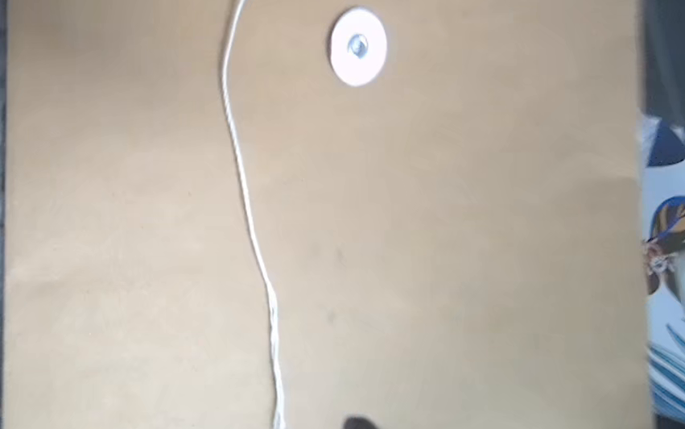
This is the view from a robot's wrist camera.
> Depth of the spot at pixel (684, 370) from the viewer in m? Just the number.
0.799
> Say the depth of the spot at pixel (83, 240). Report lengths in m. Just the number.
0.155
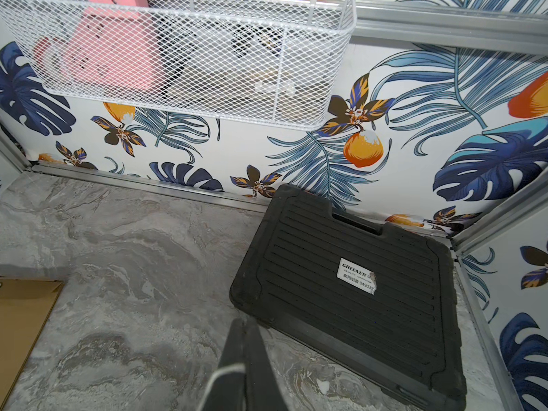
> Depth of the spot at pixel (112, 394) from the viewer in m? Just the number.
0.342
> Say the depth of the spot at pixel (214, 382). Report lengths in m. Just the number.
0.063
